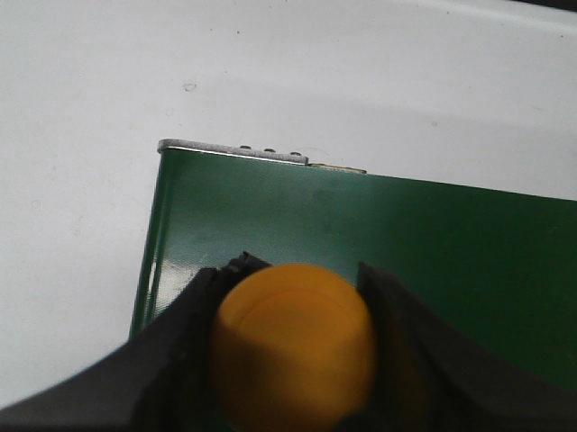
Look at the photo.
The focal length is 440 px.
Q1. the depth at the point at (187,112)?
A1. About 311 millimeters.

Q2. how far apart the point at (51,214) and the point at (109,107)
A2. About 81 millimeters.

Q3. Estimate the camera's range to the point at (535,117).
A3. About 342 millimeters.

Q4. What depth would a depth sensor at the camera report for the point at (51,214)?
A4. About 285 millimeters.

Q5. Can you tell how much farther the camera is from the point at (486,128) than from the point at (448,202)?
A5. About 90 millimeters.

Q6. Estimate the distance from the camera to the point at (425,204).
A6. About 243 millimeters.

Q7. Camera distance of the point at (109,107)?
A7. About 305 millimeters.

